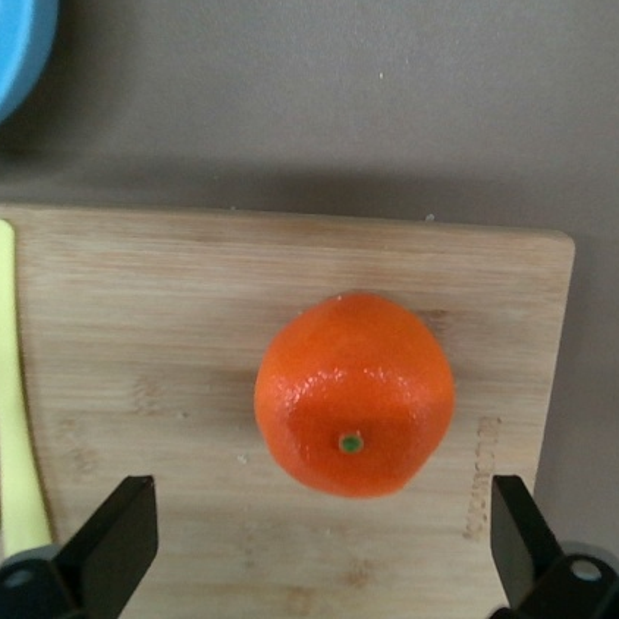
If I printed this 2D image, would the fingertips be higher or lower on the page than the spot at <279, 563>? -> Higher.
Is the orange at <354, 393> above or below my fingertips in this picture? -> Above.
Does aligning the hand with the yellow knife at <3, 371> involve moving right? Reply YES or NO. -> NO.
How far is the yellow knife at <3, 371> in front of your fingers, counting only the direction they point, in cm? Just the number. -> 7.5
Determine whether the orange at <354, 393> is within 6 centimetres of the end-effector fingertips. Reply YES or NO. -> YES.
